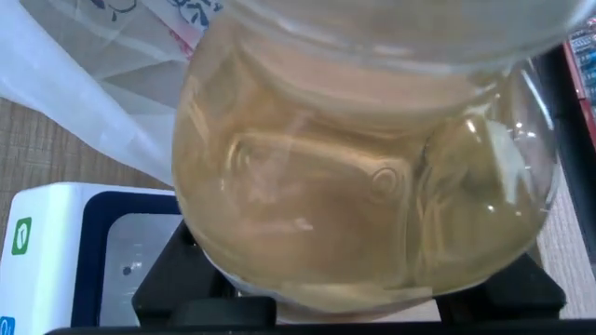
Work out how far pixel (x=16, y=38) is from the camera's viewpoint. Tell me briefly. Maybe 14.0 cm.
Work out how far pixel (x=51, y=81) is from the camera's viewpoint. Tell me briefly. Maybe 14.8 cm.
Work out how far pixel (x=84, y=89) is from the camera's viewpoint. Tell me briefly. Maybe 15.3 cm.
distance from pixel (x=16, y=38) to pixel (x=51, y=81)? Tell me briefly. Roughly 2.1 cm.
